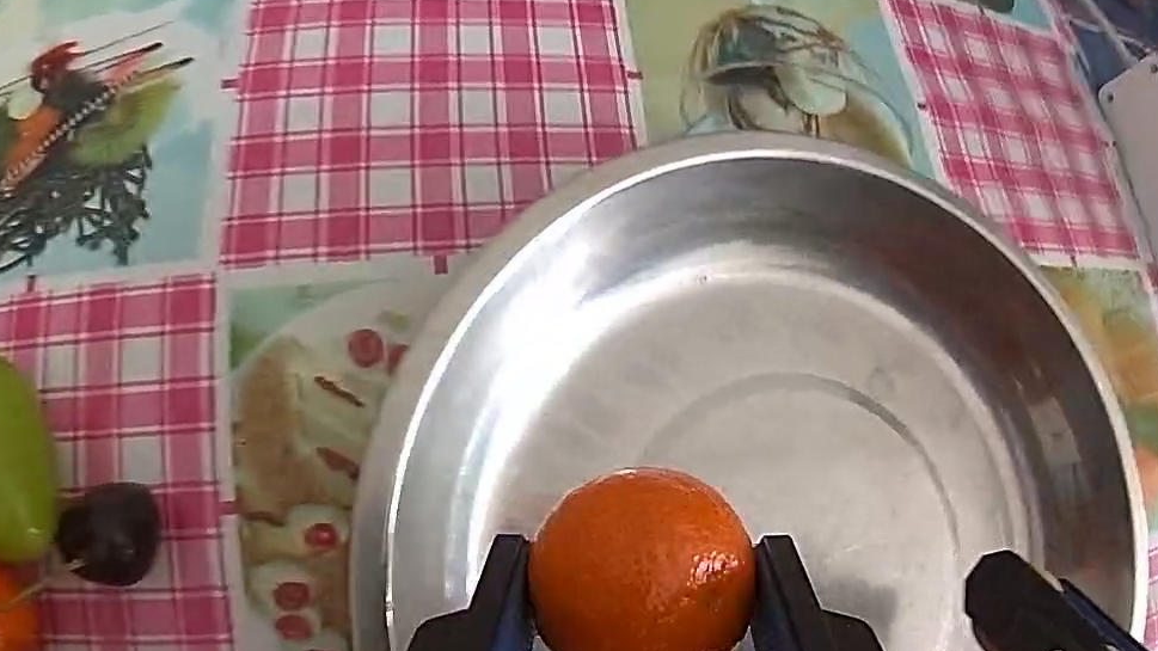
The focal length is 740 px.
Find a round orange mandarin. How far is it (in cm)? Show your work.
Position in the image: (643, 583)
Edge pixels: (530, 595), (755, 573)
Span in the image = sqrt((755 - 530)^2 + (595 - 573)^2) = 226 px
Physical span ≈ 3.3 cm
Distance = focal length * physical span / span in the image = 740 * 3.3 / 226 = 10.8 cm
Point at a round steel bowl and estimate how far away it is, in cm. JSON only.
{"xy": [1059, 314], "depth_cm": 20.7}
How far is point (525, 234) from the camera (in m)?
0.162
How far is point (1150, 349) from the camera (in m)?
0.268
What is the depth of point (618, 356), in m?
0.195
